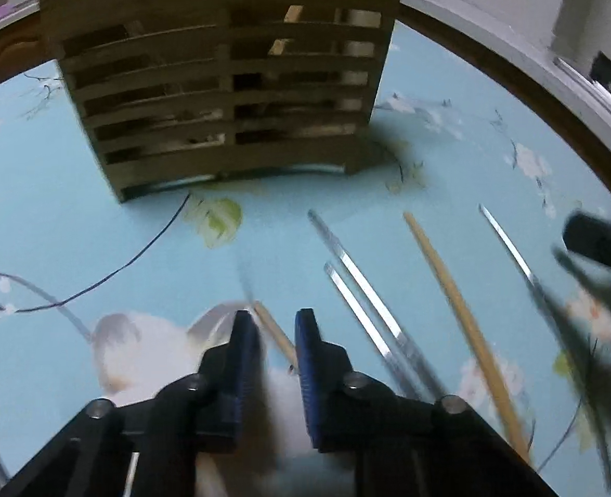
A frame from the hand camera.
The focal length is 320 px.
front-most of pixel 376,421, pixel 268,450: pixel 376,421
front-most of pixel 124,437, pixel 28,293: pixel 124,437
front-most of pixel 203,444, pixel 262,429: pixel 203,444
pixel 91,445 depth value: 6 cm
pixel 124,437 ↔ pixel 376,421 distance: 7 cm
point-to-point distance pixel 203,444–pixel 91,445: 3 cm
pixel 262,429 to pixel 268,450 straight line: 1 cm
